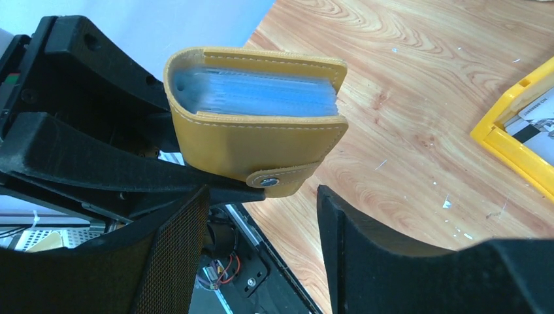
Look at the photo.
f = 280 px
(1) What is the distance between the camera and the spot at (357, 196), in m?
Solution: 0.405 metres
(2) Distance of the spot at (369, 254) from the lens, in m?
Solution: 0.067 metres
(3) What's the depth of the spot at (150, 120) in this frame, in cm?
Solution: 15.7 centimetres
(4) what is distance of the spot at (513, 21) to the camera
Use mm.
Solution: 345 millimetres
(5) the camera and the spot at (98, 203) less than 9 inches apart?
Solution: Yep
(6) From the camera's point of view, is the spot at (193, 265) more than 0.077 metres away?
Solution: Yep
